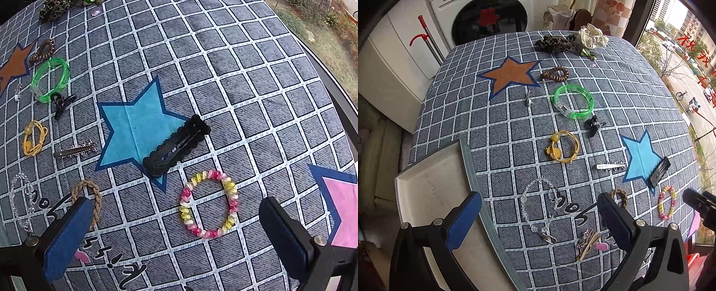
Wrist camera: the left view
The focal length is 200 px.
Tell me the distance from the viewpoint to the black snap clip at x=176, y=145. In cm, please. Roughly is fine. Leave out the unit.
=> 22
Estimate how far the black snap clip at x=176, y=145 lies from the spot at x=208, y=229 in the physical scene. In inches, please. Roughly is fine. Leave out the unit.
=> 4
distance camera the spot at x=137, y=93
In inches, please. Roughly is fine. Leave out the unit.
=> 9
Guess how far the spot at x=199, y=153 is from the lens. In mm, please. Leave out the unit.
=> 219
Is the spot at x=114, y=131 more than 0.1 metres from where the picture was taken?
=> Yep.
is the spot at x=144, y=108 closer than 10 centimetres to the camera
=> Nope.
